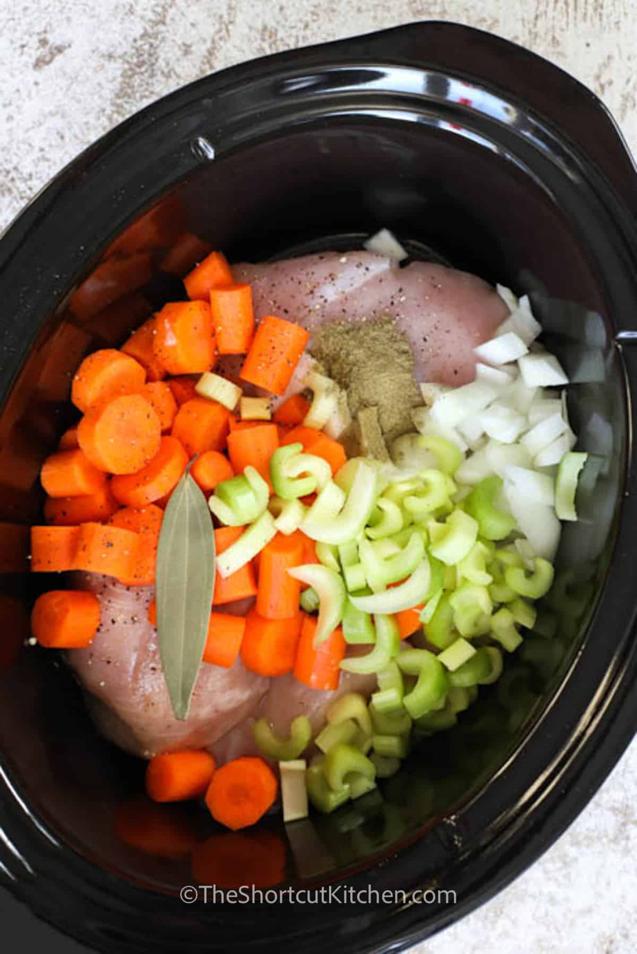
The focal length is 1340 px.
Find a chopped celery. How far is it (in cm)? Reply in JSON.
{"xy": [326, 595], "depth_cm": 52.9}
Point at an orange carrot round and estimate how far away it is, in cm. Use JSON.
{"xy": [279, 578], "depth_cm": 52.9}
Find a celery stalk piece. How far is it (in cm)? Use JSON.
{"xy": [349, 511], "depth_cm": 52.5}
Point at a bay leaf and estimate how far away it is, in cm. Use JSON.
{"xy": [184, 588], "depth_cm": 52.1}
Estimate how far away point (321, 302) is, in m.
0.552
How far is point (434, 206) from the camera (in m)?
0.547
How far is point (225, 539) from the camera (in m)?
0.528
